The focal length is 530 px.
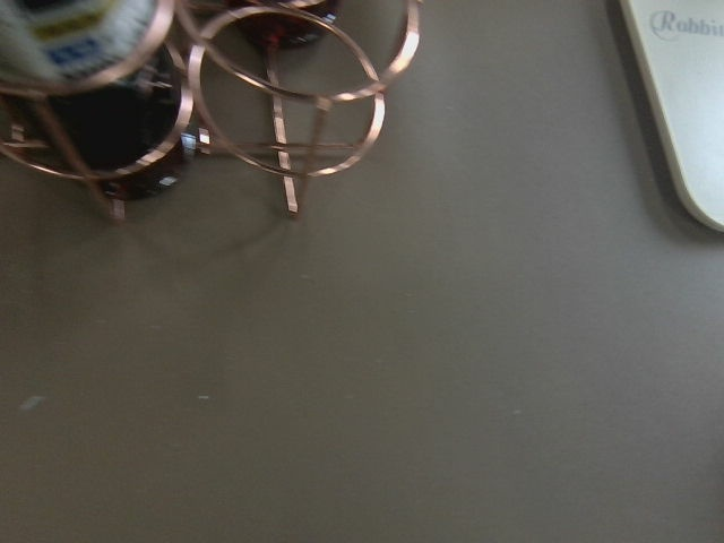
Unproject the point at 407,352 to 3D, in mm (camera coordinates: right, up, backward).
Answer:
(25, -43, -288)

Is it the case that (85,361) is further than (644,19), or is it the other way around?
(644,19)

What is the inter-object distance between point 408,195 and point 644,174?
176 millimetres

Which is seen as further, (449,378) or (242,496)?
(449,378)

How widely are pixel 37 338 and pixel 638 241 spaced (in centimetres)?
35.3

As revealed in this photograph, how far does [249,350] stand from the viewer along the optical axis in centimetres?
26.8

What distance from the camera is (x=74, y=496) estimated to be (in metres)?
0.23

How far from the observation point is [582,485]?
0.29m

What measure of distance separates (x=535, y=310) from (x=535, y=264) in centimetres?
2.9

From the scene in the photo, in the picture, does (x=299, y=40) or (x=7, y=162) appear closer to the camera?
(x=7, y=162)

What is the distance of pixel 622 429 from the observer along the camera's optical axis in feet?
1.01

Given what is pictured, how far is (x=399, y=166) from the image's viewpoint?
12.48 inches

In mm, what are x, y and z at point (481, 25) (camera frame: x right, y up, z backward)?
(82, 171, -361)

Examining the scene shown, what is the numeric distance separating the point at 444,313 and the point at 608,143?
0.586 ft

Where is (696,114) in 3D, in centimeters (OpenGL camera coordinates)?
(24.6, 11.8, -38.6)

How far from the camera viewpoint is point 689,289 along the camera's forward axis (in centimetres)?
34.7

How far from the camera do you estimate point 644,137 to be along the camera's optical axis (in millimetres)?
372

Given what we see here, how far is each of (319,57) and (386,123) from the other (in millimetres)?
58

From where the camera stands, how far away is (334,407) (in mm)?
271

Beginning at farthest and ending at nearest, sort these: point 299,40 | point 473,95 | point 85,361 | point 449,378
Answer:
point 473,95, point 299,40, point 449,378, point 85,361

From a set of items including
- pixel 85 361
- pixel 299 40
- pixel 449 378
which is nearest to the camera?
pixel 85 361

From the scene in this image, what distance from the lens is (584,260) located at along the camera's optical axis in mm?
332

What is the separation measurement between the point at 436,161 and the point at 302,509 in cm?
21.0
